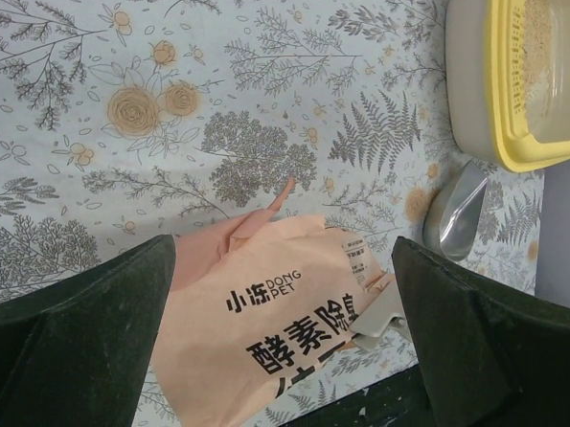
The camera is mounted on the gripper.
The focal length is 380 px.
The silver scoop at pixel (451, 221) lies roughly 41 cm from the fingertips.
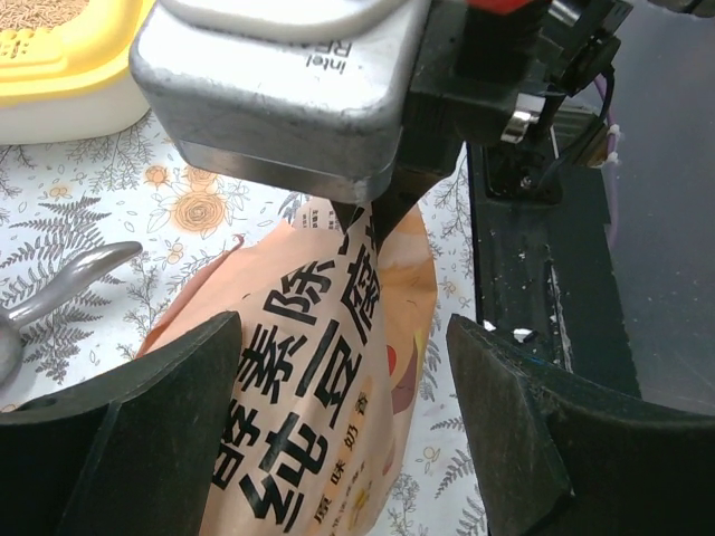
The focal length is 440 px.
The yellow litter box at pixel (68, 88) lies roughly 30 cm from the fingertips.
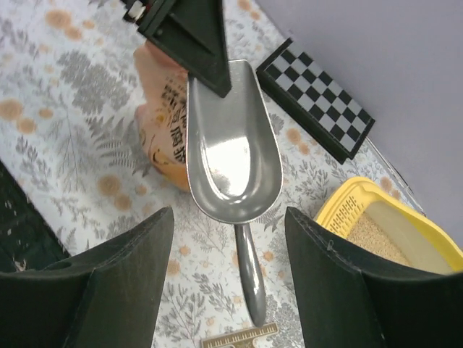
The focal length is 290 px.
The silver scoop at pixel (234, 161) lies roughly 11 cm from the fingertips.
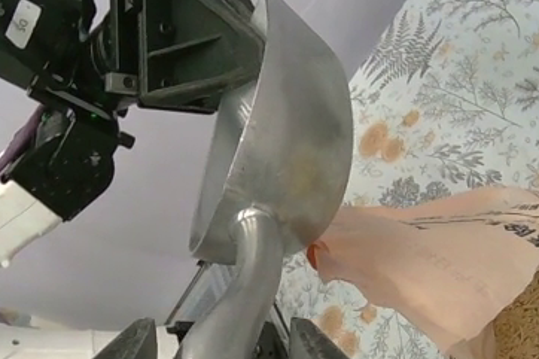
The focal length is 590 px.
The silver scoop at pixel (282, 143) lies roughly 7 cm from the fingertips.
